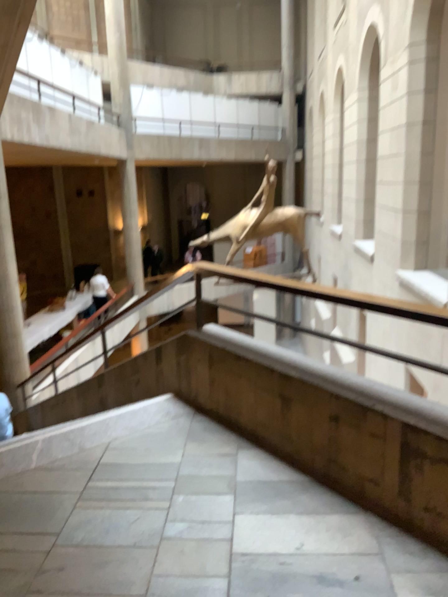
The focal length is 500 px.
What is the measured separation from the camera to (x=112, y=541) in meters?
2.06

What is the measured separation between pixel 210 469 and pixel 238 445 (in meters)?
0.28

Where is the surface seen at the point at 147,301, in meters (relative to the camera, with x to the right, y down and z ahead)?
(-0.60, 0.07, 3.97)

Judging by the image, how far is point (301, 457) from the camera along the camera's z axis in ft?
8.48

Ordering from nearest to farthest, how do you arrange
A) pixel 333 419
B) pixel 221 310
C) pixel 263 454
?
pixel 333 419
pixel 263 454
pixel 221 310

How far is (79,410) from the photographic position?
3213 mm

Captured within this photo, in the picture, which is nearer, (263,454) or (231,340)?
(263,454)

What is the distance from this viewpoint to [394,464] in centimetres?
215

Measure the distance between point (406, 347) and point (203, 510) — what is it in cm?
114

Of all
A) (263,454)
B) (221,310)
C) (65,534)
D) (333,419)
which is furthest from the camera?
(221,310)

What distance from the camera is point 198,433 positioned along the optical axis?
9.50ft

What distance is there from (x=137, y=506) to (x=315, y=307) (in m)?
1.26

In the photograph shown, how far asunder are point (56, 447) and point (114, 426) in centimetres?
35

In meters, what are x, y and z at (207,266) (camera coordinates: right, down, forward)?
(-0.10, -0.17, 3.27)

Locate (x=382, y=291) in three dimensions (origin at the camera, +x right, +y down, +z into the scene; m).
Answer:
(0.69, 0.00, 2.16)

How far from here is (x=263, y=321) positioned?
2.95 m

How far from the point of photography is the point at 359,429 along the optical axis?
2.29 m

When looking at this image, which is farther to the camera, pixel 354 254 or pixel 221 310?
pixel 221 310

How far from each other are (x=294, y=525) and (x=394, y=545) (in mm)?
398

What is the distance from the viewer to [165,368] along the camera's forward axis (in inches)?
149

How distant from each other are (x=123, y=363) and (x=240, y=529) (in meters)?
2.51

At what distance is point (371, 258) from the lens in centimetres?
224
